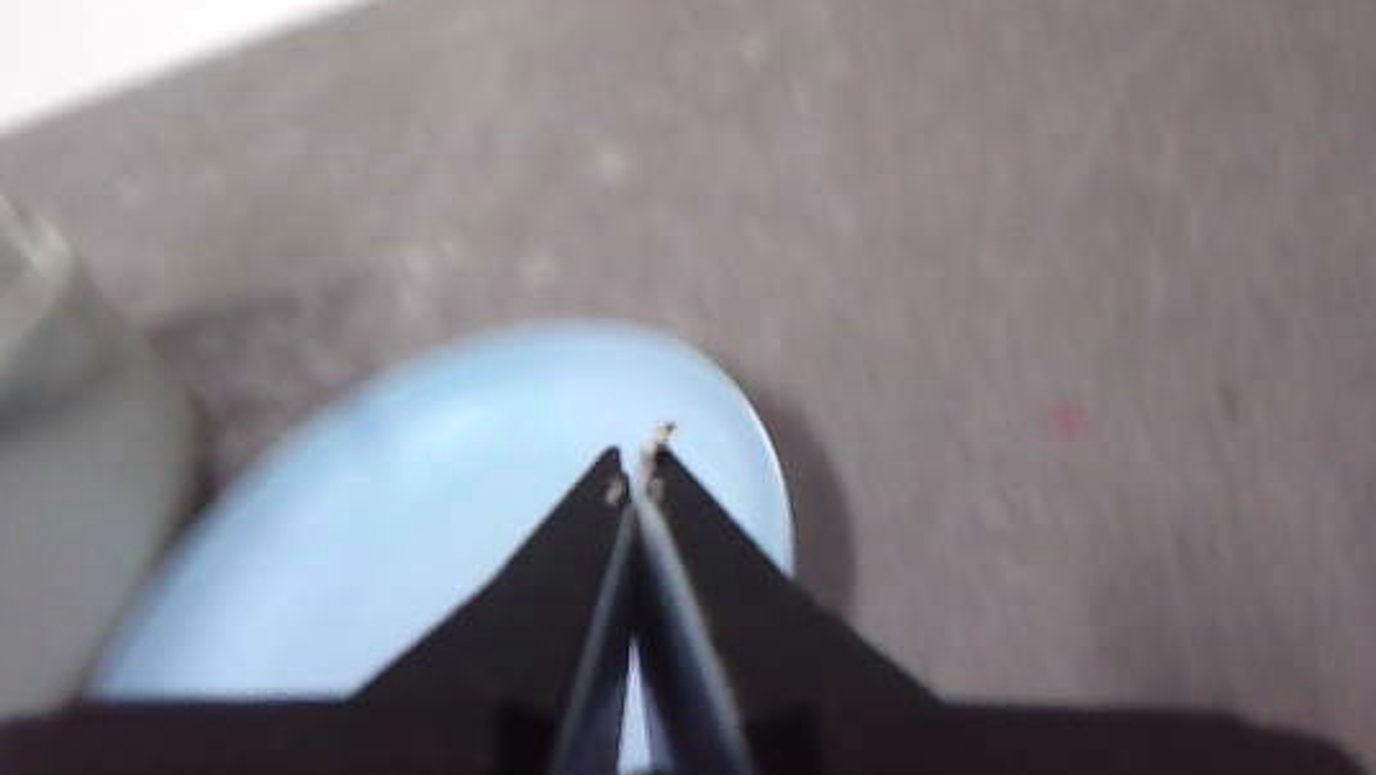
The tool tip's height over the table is 5.5in.
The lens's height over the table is 9.1in.
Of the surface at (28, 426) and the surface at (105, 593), the surface at (28, 426) is higher.
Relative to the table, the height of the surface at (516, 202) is 0.0in.
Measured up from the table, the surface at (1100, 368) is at 0.0in.
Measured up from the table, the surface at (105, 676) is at 1.0in.
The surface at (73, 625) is 1.6in above the table.
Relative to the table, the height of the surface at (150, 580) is 1.0in.
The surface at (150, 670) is 0.7in above the table.
